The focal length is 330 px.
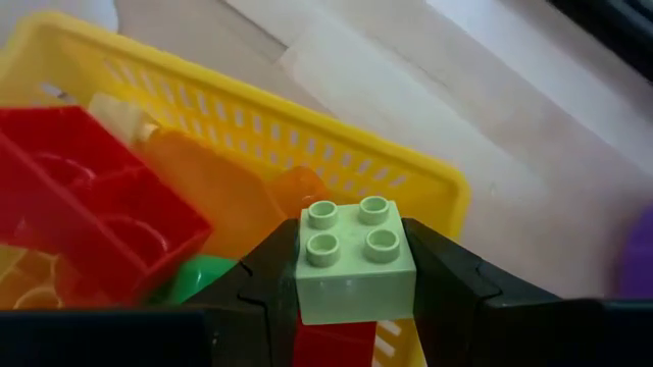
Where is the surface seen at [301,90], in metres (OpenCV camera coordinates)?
(-0.012, -0.047, 0.170)

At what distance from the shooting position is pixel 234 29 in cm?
17.2

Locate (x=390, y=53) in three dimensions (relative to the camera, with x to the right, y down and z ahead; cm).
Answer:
(3.5, -7.0, 18.0)

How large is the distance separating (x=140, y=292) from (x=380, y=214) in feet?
0.232

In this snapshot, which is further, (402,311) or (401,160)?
(401,160)

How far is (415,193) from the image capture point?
0.417 feet

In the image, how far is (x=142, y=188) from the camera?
4.11 inches

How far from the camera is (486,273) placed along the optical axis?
0.068 m

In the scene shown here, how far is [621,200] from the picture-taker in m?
0.182

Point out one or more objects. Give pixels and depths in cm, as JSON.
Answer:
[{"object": "pale green block", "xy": [356, 258], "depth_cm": 8.9}]

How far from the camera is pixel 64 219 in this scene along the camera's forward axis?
0.092 metres

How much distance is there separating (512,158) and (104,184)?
18.5cm

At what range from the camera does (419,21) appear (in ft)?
0.609

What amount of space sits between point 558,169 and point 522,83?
52mm

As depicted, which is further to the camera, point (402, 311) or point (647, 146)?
point (647, 146)

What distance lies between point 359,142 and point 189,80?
0.064 metres

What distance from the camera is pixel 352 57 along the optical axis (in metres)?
0.177
